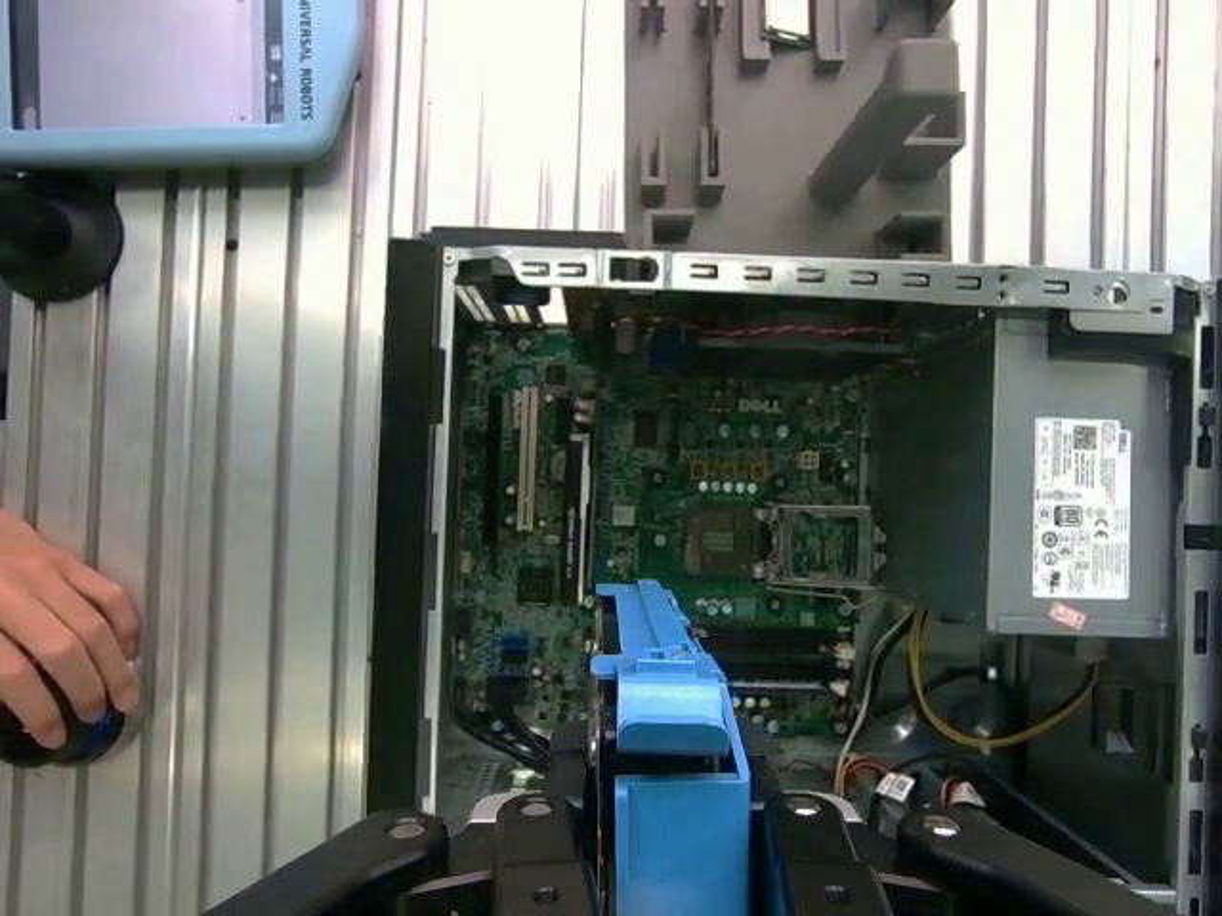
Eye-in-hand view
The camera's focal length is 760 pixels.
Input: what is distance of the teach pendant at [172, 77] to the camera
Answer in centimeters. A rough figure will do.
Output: 45 cm
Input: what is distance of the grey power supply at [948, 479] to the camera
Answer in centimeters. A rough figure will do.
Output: 37 cm
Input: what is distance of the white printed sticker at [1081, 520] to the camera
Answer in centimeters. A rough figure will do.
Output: 32 cm
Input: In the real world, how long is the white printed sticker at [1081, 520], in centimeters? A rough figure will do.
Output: 8 cm
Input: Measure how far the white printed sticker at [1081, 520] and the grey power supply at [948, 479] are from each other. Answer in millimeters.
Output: 60 mm
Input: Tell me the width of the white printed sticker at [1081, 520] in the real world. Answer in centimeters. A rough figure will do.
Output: 4 cm
